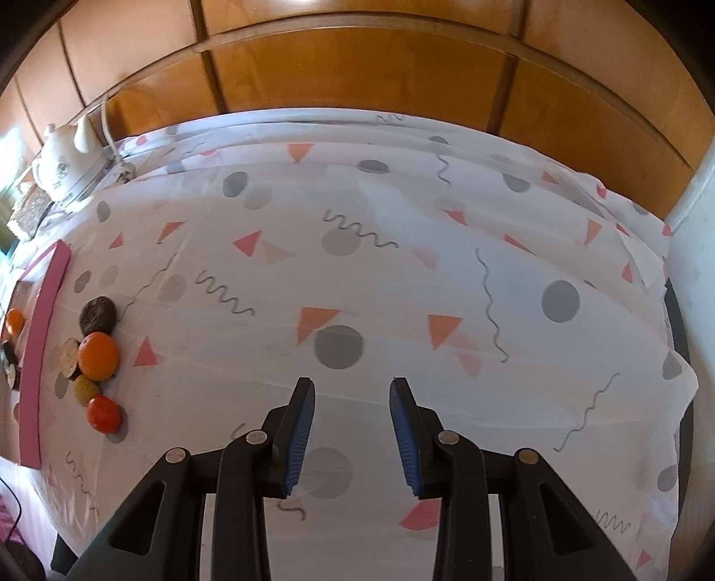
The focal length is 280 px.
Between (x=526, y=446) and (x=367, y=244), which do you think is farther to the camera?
(x=367, y=244)

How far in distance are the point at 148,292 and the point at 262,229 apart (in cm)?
11.9

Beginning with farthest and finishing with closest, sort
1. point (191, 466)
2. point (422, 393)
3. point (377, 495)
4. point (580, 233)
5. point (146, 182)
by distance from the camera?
point (146, 182)
point (580, 233)
point (422, 393)
point (377, 495)
point (191, 466)

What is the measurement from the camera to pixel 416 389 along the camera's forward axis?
0.157 m

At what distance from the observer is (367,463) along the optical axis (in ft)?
0.455

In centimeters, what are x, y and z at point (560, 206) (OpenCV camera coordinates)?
(20.2, -10.2, 19.4)

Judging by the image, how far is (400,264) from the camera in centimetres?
20.0

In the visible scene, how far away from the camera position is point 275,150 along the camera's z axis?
228 mm

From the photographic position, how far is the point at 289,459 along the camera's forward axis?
7.1 cm

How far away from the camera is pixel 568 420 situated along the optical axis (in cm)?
13.7

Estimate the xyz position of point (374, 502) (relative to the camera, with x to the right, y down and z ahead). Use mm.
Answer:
(13, 107, 128)

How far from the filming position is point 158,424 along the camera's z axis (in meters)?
0.144

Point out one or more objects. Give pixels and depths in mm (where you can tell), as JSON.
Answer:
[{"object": "dark fruit", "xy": [98, 315]}, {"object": "patterned cloth", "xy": [402, 268], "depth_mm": 198}, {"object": "red fruit", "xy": [104, 414]}]

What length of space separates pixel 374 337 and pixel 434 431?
96mm

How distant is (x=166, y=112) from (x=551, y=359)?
1.984ft

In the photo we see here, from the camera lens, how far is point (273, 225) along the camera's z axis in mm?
222

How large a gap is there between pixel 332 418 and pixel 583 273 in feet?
0.844
